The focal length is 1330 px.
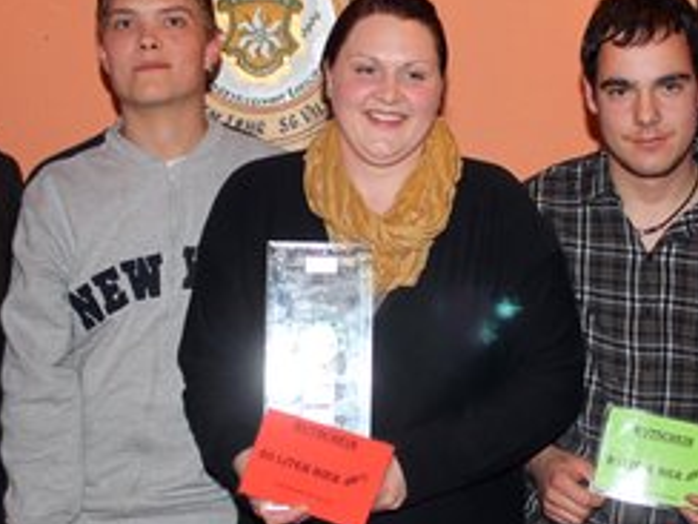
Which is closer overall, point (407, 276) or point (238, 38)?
point (407, 276)

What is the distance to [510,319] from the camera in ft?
6.93

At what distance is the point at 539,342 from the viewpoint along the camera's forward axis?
83.5 inches

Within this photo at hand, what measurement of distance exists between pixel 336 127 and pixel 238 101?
38.4 inches

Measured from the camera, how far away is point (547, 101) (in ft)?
10.2

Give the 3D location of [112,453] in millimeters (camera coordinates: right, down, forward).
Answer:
(-412, 335, 2327)

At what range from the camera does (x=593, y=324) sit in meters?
2.26

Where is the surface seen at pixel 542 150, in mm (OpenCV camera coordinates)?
(451, -259, 3120)

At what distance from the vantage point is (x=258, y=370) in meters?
2.11

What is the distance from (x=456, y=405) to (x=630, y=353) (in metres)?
0.35

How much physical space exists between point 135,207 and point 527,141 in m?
1.11

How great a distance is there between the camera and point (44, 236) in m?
2.34

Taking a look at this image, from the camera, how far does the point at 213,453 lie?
6.98 ft

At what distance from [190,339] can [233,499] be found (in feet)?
1.03

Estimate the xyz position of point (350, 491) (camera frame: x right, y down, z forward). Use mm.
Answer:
(2, 342, 1978)

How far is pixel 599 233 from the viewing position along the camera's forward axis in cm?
228

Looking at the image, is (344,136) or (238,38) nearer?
(344,136)

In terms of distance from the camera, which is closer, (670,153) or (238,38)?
(670,153)

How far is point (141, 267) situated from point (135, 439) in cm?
30

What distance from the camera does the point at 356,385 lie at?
6.66 feet

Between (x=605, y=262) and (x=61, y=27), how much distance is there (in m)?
1.49
